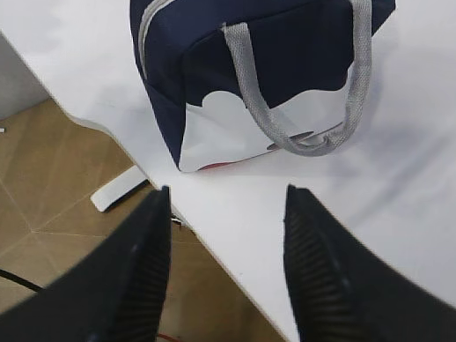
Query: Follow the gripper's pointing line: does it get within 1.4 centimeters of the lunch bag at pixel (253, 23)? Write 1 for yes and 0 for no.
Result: 0
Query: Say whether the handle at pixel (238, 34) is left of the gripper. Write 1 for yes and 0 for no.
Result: 0
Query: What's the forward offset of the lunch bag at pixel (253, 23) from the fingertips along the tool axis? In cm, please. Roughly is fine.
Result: About 22 centimeters
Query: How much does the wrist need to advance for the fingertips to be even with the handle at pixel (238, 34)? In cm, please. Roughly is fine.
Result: About 22 centimeters
